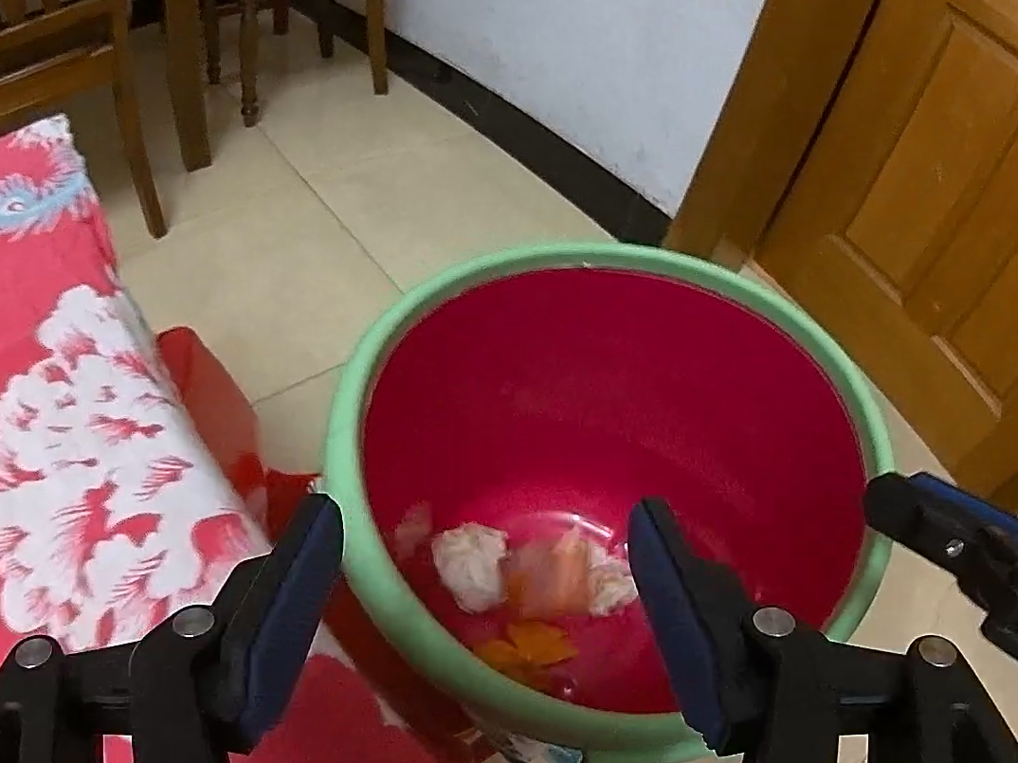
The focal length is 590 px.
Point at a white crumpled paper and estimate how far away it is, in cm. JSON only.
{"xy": [471, 560], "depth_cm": 40.1}
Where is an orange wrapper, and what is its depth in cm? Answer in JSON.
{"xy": [528, 645], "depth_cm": 36.7}
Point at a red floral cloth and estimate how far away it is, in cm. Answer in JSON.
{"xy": [30, 465], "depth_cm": 15.2}
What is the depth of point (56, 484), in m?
0.151
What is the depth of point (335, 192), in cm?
118.9
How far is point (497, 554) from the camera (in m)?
0.411
